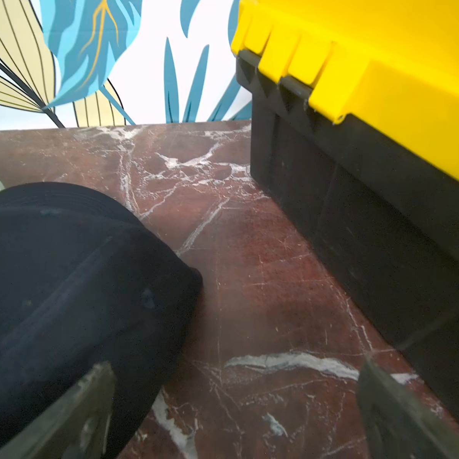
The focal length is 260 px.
Operator: Swinging the camera to the right, is the yellow toolbox at 430,119 lost from view earlier or later than the middle of the current shot?
Robot: later
Operator: If the navy cap at 12,298 were removed, would the number of items to the left of the gripper, from the camera's view, go down?
Robot: yes
Operator: Would taping a card over the right half of the image leave the yellow toolbox at 430,119 mostly uncovered?
Robot: no
